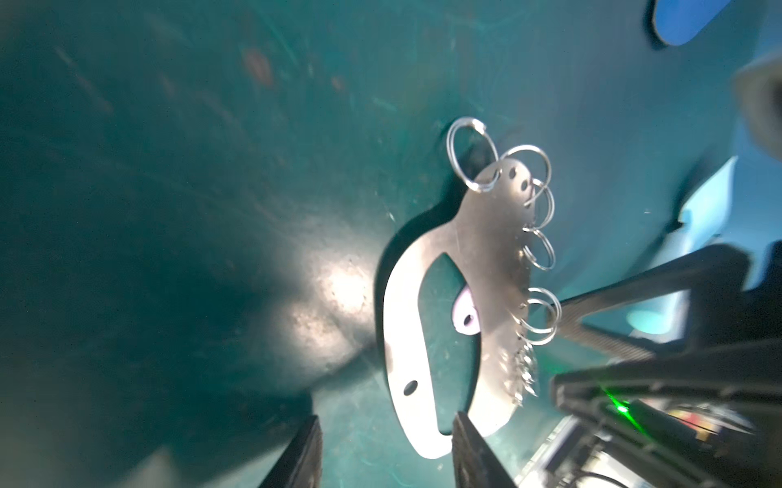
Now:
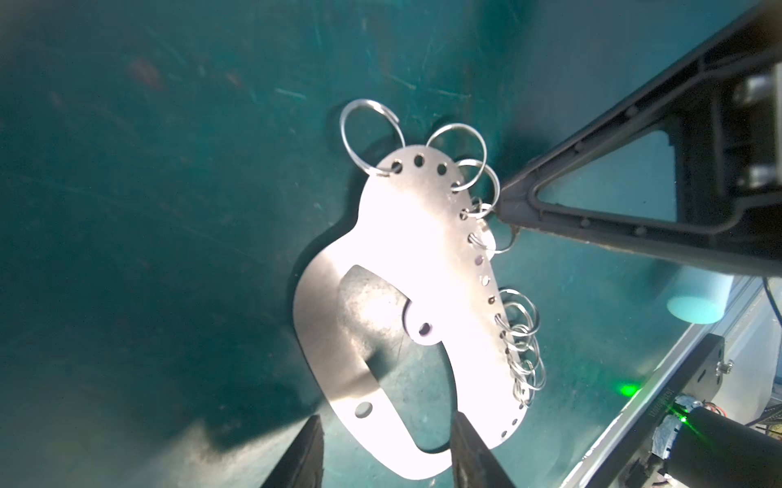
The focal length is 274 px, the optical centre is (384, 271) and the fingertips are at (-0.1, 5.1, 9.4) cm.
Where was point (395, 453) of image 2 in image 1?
[421, 433]
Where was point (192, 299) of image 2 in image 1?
[271, 300]
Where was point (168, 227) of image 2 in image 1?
[257, 228]
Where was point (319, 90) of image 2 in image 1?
[407, 103]
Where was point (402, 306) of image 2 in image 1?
[453, 298]
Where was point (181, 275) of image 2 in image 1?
[264, 277]
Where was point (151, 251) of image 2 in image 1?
[239, 253]
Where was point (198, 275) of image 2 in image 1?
[279, 277]
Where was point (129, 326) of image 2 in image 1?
[208, 328]
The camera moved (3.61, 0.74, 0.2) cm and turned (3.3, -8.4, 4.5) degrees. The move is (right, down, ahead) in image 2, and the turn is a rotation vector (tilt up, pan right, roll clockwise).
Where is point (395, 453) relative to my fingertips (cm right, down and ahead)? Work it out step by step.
Match in image 1: (421, 433)
Lens distortion: small
Without the rotation = (421, 433) rotated by (-3.3, 8.4, -4.5) degrees = (480, 456)
Disparity in x = 480 - 395 = 85 px
Pixels from centre = 480 - 384 = 96 px
Depth = (focal length * move right - pixels from centre * move ahead) / disparity = (274 * 3.61 - 96 * 0.2) / 85 = (989.14 - 19.2) / 85 = 969.94 / 85 = 11.4 cm
Right of the camera ≈ 0.5 cm
Down from the camera ≈ 7.0 cm
From the fingertips = (right, down, depth) - fingertips = (0.5, 7.0, 11.4) - (-0.1, 5.1, 9.4) = (0.6, 1.9, 2.0) cm
Would closing now pinch that exact spot? no
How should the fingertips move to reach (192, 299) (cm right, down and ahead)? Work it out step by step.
Match in image 1: (271, 300)
Lens distortion: small
Without the rotation = (271, 300) rotated by (-3.3, 8.4, -4.5) degrees = (318, 321)
Disparity in x = 318 - 192 = 126 px
Pixels from centre = 318 - 384 = -66 px
Depth = (focal length * move right - pixels from centre * move ahead) / disparity = (274 * 3.61 - (-66) * 0.2) / 126 = (989.14 - (-13.2)) / 126 = 1002.34 / 126 = 8.0 cm
Right of the camera = (x - centre x) * depth / focal length = (192 - 384) * 8.0 / 274 = -5.6 cm
Down from the camera = (y - centre y) * depth / focal length = (299 - 271) * 8.0 / 274 = 0.8 cm
From the fingertips = (right, down, depth) - fingertips = (-5.6, 0.8, 8.0) - (-0.1, 5.1, 9.4) = (-5.5, -4.3, -1.4) cm
Would closing now pinch that exact spot? no
